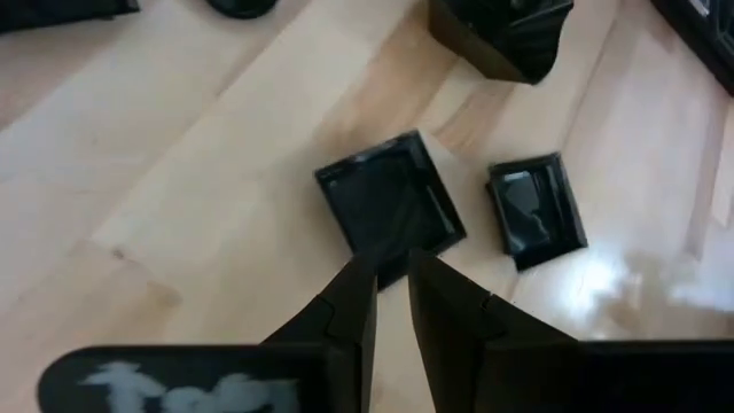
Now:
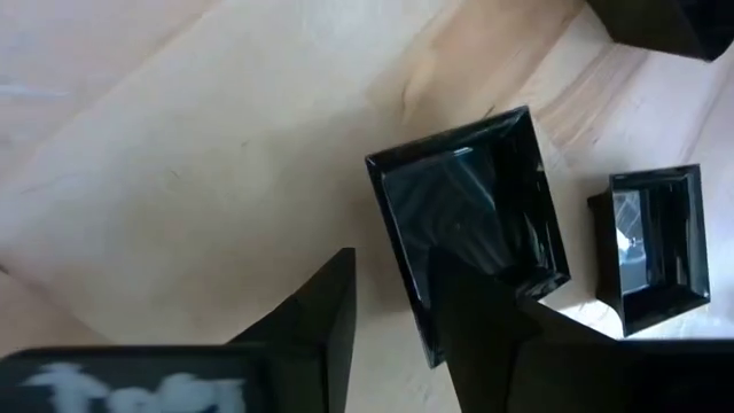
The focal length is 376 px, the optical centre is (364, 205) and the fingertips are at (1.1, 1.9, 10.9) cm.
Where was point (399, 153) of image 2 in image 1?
[333, 168]
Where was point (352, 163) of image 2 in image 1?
[307, 177]
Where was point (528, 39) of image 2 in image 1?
[420, 86]
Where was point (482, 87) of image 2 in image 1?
[392, 121]
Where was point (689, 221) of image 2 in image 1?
[561, 192]
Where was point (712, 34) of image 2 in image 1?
[527, 70]
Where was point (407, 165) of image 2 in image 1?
[342, 175]
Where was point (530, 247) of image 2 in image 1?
[440, 222]
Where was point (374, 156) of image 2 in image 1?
[318, 171]
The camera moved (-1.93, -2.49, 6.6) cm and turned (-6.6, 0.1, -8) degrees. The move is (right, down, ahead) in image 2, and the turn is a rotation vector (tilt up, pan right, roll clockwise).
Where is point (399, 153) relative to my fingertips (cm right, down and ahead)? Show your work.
In image 1: (333, 168)
Lens distortion: small
With the camera's turn undone = (333, 168) rotated by (6.6, -0.1, 8) degrees = (340, 120)
Disparity in x = 340 - 399 = -59 px
Pixels from centre = 340 - 364 = -24 px
Depth = (focal length × move right - pixels from centre × move ahead) / disparity = (376 × (-1.93) - (-24) × 6.6) / (-59) = (-725.68 - (-158.4)) / (-59) = -567.28 / (-59) = 9.6 cm
Right of the camera = (x - centre x) × depth / focal length = (399 - 364) × 9.6 / 376 = 0.9 cm
Down from the camera = (y - centre y) × depth / focal length = (153 - 205) × 9.6 / 376 = -1.3 cm
From the fingertips = (right, down, depth) - fingertips = (0.9, -1.3, 9.6) - (1.1, 1.9, 10.9) = (-0.2, -3.2, -1.3) cm
If I closed now, would that point be between the fingertips? no
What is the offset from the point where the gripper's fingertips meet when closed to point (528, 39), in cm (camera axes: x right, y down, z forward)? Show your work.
In image 1: (420, 86)
Lens distortion: small
With the camera's turn undone = (420, 86) rotated by (6.6, -0.1, 8) degrees = (442, 46)
Disparity in x = 442 - 528 = -86 px
Pixels from centre = 442 - 364 = 78 px
Depth = (focal length × move right - pixels from centre × move ahead) / disparity = (376 × (-1.93) - 78 × 6.6) / (-86) = (-725.68 - 514.8) / (-86) = -1240.48 / (-86) = 14.4 cm
Right of the camera = (x - centre x) × depth / focal length = (528 - 364) × 14.4 / 376 = 6.3 cm
Down from the camera = (y - centre y) × depth / focal length = (39 - 205) × 14.4 / 376 = -6.4 cm
From the fingertips = (right, down, depth) - fingertips = (6.3, -6.4, 14.4) - (1.1, 1.9, 10.9) = (5.2, -8.3, 3.5) cm
If I closed now, would that point be between the fingertips? no
